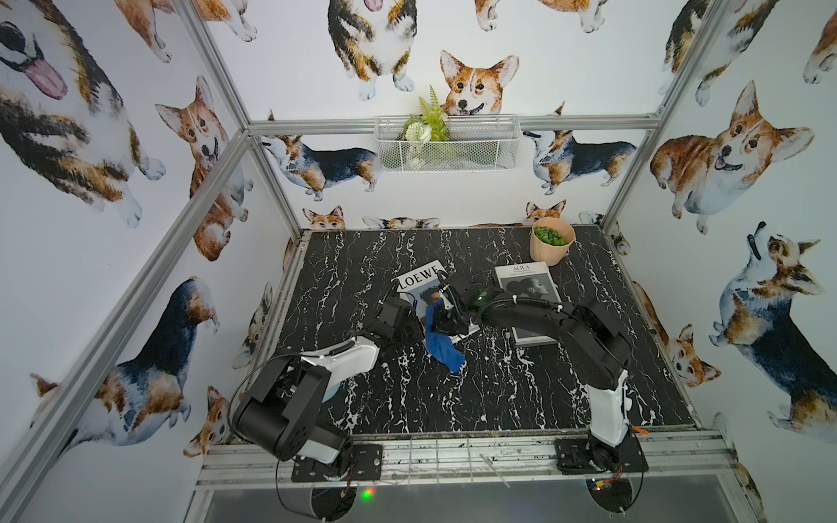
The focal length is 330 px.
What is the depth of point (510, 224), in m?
1.293
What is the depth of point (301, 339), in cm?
95.6
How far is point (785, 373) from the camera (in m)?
0.641
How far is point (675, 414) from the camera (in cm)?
82.1
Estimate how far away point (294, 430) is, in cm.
43.6
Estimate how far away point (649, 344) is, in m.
0.942
